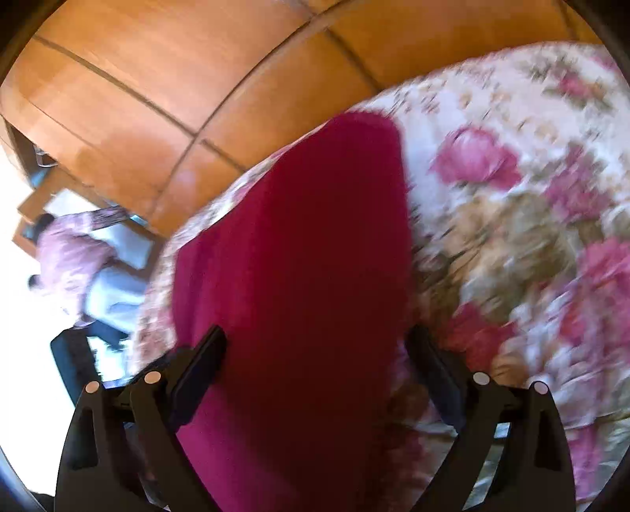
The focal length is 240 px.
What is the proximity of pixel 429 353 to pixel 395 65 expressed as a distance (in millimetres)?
408

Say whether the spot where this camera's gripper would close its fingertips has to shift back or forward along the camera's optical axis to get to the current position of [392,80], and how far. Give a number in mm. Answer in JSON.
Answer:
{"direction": "forward", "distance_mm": 172}

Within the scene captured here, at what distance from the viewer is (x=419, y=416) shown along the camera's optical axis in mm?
85

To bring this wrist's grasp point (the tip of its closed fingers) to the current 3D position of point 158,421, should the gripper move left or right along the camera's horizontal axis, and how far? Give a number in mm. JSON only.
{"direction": "left", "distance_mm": 45}

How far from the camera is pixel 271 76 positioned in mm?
345

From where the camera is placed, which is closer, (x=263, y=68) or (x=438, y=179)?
(x=438, y=179)

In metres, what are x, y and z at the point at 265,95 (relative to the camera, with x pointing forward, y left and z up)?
(0.387, 0.098, 0.334)

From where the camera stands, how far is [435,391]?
0.247 feet

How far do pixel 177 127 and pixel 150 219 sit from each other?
752 millimetres

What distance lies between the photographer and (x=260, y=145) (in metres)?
0.516

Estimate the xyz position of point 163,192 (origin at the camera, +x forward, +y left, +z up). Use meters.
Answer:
(0.796, 0.601, 0.287)

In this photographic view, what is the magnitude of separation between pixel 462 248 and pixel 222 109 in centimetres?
54.4

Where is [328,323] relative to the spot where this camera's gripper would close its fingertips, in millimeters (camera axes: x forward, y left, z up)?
(-21, -5, 9)

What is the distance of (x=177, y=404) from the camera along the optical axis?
65 mm

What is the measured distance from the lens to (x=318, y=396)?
96 millimetres

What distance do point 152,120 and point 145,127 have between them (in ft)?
0.161

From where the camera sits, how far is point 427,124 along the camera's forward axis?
166 mm

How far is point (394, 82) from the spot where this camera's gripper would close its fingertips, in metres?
0.403

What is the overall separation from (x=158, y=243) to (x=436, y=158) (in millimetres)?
1791

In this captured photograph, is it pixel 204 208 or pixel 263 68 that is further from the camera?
pixel 204 208

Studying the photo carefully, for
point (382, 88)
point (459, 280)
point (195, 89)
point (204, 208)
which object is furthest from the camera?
point (204, 208)

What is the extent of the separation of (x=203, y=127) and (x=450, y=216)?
595 mm

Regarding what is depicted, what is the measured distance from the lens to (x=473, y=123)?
0.133 m

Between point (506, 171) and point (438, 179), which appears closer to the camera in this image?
point (506, 171)

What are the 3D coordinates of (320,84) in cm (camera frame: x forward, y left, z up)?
(34.6, -1.0, 32.1)

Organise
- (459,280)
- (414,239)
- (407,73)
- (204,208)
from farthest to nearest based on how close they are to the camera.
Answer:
(204,208)
(407,73)
(414,239)
(459,280)

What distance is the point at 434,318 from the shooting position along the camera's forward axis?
0.105m
